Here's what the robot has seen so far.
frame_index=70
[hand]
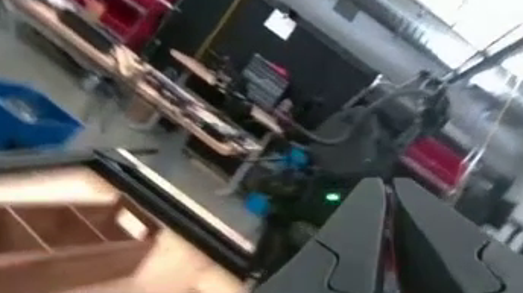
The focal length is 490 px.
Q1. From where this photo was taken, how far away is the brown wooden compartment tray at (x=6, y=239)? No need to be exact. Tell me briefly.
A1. I'd say 0.47 meters.

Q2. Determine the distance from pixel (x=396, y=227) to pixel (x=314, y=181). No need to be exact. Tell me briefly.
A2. About 0.45 meters, straight-line.

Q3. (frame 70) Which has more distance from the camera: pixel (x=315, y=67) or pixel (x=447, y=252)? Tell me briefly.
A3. Pixel (x=315, y=67) is the more distant one.

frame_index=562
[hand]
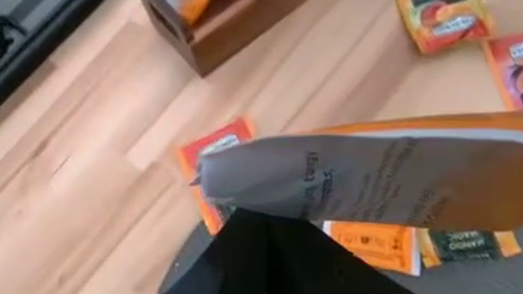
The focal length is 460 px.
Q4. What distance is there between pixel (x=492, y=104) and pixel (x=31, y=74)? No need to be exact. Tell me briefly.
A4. Approximately 0.39 meters.

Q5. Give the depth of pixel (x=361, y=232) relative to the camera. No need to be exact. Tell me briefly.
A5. It's roughly 0.32 meters from the lens.

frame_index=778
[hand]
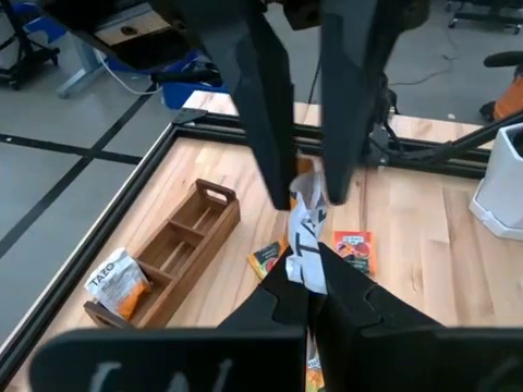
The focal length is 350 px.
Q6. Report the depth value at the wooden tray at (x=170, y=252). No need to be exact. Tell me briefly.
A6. I'd estimate 0.53 meters.

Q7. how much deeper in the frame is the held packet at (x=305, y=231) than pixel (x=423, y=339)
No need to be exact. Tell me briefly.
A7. The held packet at (x=305, y=231) sits 0.06 meters further back.

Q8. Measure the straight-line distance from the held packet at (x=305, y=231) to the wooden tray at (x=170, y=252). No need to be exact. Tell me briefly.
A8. Roughly 0.47 meters in a straight line.

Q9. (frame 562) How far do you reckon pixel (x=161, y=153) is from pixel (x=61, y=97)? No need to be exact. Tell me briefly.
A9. About 0.11 meters.

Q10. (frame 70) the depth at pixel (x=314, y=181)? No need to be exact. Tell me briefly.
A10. Somewhere near 0.54 meters.

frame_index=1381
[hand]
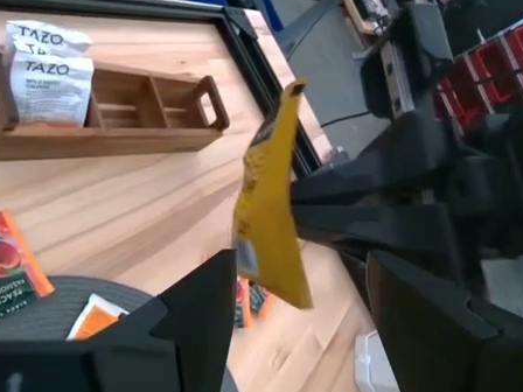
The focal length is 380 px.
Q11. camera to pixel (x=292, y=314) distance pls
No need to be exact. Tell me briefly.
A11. Roughly 0.52 meters from the viewpoint.

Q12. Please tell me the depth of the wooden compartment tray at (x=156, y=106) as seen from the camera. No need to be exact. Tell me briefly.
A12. It's roughly 0.41 meters from the lens.

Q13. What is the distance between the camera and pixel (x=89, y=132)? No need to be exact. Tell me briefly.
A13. About 0.33 meters from the camera.

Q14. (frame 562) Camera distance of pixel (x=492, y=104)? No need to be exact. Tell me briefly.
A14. Close to 0.36 meters.

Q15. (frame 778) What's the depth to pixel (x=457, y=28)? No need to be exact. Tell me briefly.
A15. 3.27 meters from the camera.

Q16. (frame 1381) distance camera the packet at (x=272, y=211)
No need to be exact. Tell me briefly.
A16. Depth: 0.11 meters.

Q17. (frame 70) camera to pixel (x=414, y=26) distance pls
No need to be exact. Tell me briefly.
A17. Roughly 4.63 meters.

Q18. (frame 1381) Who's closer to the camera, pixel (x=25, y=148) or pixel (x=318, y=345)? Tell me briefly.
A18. I'd say pixel (x=25, y=148).

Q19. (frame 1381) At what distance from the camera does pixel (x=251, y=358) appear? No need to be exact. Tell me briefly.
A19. 0.43 meters from the camera.

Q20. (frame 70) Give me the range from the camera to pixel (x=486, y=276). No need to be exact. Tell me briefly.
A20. It's roughly 0.06 meters from the lens.

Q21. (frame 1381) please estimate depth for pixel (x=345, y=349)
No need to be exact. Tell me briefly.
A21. It's 0.58 meters away.

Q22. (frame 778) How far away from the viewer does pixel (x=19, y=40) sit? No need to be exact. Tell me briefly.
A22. Its depth is about 2.65 meters.

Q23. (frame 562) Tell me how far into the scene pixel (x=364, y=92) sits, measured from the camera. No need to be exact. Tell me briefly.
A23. The camera is 0.37 meters from pixel (x=364, y=92).

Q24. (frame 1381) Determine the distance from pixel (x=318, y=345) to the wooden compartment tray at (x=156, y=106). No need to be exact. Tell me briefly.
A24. 0.39 meters or so.

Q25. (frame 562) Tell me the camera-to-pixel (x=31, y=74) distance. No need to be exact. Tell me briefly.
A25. That's 0.41 meters.

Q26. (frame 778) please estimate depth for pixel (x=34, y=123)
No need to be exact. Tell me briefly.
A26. 2.36 meters from the camera.

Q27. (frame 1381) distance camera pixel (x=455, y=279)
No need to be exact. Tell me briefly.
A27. Roughly 0.14 meters from the viewpoint.

